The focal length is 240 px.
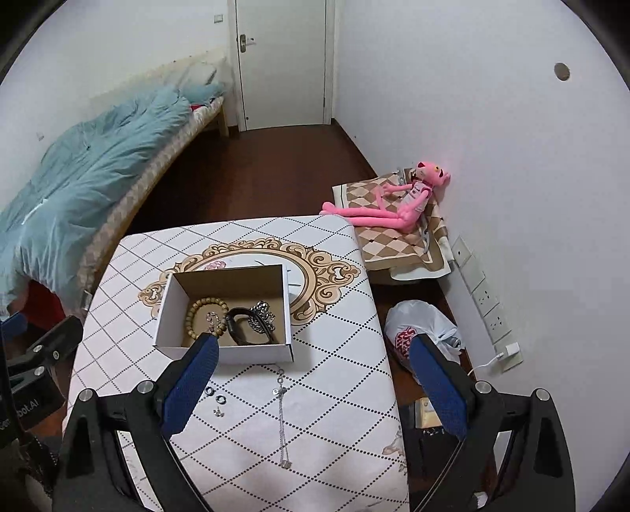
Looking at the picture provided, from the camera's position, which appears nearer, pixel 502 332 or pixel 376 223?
pixel 502 332

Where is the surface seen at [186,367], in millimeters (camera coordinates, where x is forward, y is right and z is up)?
(79, -49, -38)

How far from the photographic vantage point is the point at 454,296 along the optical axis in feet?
2.46

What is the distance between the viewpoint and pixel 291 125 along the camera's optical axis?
221.3 cm

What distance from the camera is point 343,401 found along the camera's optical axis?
0.937 feet

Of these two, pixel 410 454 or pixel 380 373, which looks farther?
pixel 410 454

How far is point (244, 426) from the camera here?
26.0cm

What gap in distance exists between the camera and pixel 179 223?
121.5cm

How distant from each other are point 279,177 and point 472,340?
4.599 ft

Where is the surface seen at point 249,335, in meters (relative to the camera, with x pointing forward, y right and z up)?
(0.345, -0.096, -0.101)

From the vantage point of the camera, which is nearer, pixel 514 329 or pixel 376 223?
pixel 514 329

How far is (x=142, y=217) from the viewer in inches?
49.57

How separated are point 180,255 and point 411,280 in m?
0.68

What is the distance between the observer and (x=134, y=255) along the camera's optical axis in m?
0.45

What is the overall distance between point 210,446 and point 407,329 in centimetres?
60.0

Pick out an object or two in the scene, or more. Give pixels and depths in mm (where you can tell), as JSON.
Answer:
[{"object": "black band", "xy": [236, 331]}, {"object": "wooden bead bracelet", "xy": [197, 311]}, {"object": "metal link bracelet", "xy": [262, 315]}, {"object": "table", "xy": [327, 453], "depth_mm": 239}]

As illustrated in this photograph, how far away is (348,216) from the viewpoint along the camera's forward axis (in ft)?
2.91

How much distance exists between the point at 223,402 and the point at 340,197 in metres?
0.88
